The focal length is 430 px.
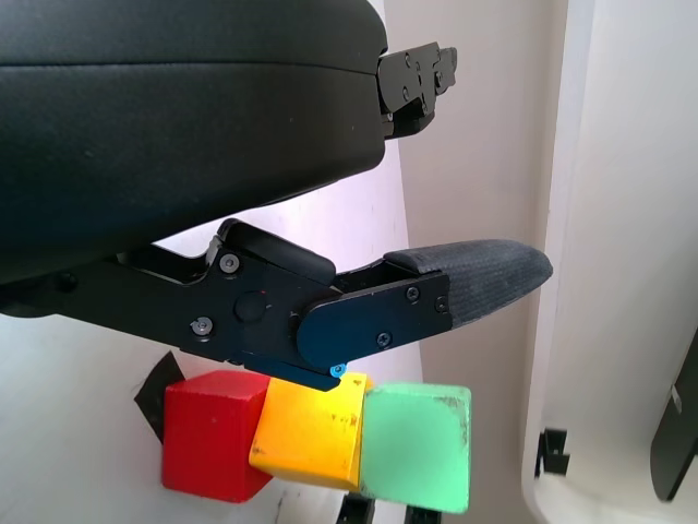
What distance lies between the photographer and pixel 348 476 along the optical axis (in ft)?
0.598

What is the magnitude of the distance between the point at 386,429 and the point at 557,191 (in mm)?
500

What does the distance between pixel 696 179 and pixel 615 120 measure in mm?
136

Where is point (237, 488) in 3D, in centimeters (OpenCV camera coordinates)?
(-4.9, 10.2, 18.8)

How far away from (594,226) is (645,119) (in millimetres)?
154

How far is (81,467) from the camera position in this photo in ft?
0.515

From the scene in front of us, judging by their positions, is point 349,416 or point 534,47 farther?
point 534,47

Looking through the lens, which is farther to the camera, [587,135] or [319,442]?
[587,135]

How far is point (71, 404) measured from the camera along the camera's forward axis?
0.154 meters

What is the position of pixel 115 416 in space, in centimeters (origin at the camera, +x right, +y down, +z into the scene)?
(-9.4, 6.4, 17.1)

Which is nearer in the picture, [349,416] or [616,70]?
[349,416]

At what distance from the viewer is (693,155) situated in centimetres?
53.8

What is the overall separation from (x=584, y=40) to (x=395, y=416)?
50.5 centimetres

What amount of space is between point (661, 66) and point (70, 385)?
2.101 ft

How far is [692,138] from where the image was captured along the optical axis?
52.8cm

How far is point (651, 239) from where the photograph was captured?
23.91 inches

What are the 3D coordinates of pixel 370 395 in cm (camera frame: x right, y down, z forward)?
(1.1, 6.4, 19.8)

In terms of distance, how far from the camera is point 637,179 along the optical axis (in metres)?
0.568

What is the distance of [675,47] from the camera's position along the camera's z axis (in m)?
0.484

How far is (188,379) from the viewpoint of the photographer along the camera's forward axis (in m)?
0.213

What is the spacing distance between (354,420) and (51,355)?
0.401 feet
